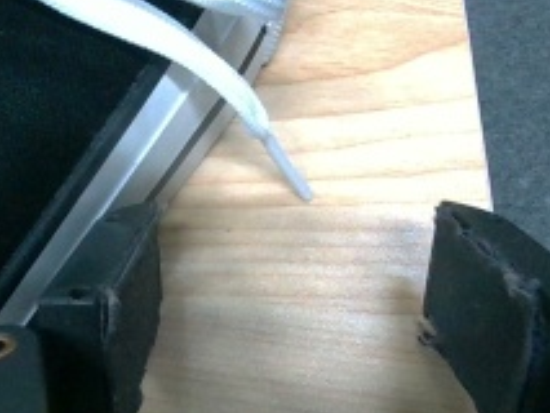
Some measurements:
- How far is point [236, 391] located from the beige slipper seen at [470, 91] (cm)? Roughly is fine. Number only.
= Can't see any beige slipper.
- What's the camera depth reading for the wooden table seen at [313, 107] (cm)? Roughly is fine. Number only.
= 14
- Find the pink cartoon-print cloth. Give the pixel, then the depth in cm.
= Can't see any pink cartoon-print cloth.
